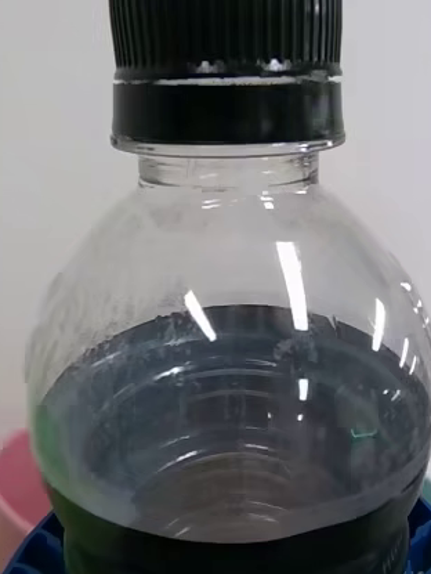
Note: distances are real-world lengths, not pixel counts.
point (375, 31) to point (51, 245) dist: 296 mm
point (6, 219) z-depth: 353 mm
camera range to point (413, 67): 457 mm
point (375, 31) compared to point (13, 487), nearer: point (13, 487)
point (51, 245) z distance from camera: 370 mm
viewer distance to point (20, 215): 356 mm
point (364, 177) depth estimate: 472 mm
